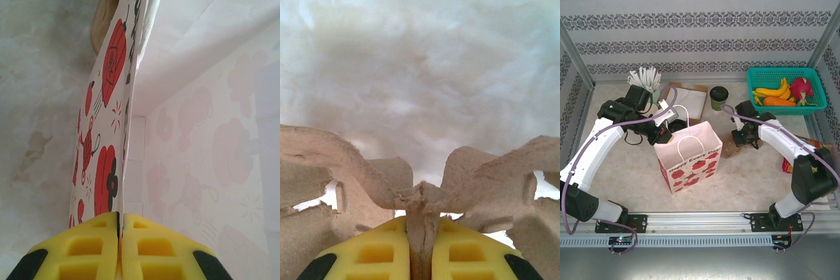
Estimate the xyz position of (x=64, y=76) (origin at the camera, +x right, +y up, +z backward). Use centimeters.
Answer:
(-11.7, 9.7, -34.3)

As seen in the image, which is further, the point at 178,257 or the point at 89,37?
the point at 89,37

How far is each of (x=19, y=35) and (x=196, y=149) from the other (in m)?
0.303

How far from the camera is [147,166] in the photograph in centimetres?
32.9

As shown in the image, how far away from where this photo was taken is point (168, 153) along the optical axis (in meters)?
0.289

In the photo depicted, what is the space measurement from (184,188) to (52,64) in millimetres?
262

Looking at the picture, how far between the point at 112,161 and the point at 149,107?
8.86 inches

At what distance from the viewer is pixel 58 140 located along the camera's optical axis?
12.71 inches

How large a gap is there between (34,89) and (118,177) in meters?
0.286

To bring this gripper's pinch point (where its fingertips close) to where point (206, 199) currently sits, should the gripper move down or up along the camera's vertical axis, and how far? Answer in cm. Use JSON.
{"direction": "down", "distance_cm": 2.1}

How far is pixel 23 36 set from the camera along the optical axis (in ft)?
1.084

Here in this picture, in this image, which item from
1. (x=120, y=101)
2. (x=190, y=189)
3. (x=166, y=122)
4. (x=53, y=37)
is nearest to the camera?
(x=120, y=101)

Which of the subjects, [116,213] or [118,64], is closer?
[116,213]

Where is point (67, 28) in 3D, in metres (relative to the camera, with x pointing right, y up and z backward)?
(-0.117, 0.179, -0.359)

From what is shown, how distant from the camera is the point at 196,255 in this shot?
0.208 ft

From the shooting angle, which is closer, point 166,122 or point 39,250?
point 39,250

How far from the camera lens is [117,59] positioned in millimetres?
122

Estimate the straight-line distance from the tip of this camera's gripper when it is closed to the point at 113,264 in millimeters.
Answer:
36

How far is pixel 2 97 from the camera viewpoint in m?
0.304

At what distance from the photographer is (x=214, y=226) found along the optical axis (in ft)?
0.693

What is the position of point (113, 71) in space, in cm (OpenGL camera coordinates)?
(-1.4, 3.8, -12.6)

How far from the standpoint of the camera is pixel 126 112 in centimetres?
9.3

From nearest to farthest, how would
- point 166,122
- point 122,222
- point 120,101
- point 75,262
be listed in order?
point 75,262 < point 122,222 < point 120,101 < point 166,122

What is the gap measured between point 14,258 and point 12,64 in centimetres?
26.6

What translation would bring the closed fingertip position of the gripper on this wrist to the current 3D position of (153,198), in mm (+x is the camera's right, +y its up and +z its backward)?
(25, -42, -215)

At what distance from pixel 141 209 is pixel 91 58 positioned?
246 millimetres

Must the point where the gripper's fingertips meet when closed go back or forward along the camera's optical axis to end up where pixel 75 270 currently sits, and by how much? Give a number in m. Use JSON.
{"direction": "back", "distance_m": 0.035}
